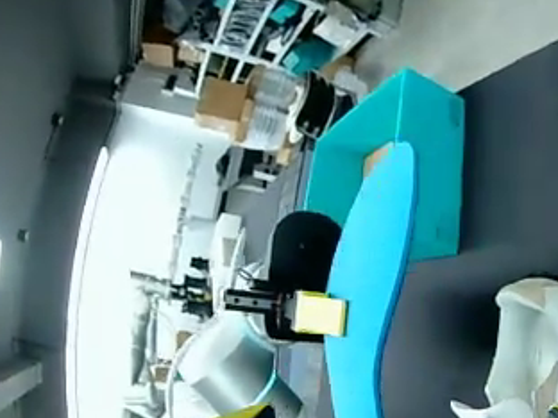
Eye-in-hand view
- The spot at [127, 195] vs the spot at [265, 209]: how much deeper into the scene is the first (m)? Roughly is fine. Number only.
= 2.6
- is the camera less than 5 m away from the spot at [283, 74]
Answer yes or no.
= Yes.
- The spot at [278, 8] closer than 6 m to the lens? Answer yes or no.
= Yes.
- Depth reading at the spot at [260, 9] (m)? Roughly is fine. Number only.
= 3.3
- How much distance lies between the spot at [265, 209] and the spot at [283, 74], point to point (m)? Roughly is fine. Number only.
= 1.6
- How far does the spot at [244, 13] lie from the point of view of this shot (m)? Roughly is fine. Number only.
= 3.3
